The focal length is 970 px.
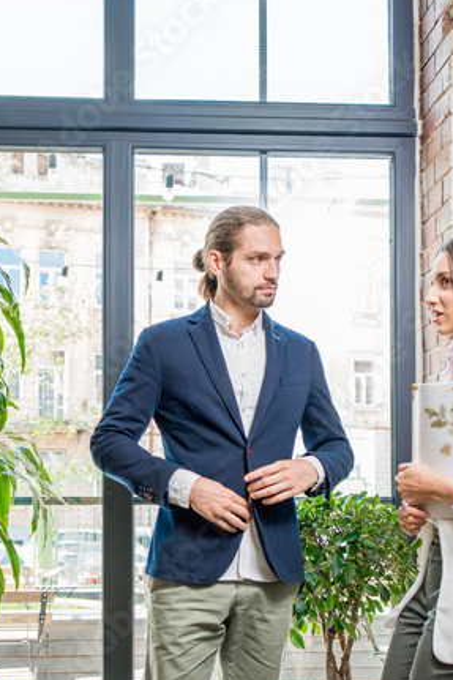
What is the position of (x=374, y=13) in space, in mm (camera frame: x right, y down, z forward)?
(458, -1006, 3072)

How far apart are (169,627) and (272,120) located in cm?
152

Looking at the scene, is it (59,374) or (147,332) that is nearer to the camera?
(147,332)

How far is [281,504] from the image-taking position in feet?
7.67

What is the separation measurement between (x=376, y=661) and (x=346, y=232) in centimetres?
129

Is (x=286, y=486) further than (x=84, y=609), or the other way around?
(x=84, y=609)

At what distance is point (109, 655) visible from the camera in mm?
2754

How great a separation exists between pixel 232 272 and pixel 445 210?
2.33 feet

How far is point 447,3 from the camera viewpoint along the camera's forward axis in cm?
276

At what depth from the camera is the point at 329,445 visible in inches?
97.4

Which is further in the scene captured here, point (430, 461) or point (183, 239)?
point (183, 239)

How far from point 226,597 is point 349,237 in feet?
3.97

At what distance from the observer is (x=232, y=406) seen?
236 centimetres

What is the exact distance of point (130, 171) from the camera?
9.55 ft

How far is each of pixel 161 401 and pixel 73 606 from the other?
79 cm

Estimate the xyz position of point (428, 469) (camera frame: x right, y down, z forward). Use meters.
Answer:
(0.40, 0.26, 1.89)

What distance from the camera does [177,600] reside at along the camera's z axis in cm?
227

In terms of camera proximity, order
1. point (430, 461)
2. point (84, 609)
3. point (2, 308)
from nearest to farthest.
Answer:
point (430, 461), point (2, 308), point (84, 609)

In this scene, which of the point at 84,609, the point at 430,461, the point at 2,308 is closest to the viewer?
the point at 430,461

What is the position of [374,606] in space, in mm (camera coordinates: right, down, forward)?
(380, 685, 2445)

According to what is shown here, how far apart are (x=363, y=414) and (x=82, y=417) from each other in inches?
33.3

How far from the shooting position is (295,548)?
2.35 metres

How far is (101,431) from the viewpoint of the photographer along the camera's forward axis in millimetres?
2283
